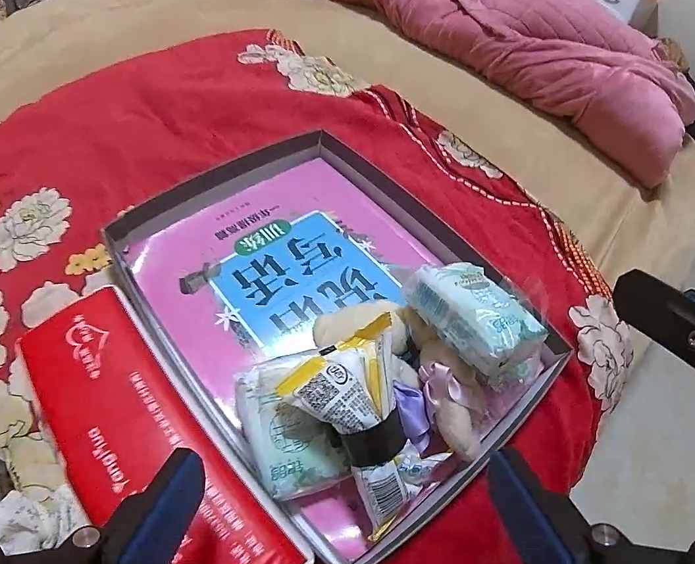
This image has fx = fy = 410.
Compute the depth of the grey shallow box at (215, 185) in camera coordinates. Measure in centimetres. Roughly 33.9 centimetres.
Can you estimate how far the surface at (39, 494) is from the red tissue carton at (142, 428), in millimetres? Roughly 147 millimetres.
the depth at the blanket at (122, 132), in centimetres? Roughly 40.1 centimetres.
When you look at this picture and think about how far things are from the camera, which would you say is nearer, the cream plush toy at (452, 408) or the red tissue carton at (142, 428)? The red tissue carton.
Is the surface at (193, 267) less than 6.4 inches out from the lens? No.
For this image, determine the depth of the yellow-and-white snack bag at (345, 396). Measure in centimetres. Roughly 18.9 centimetres.
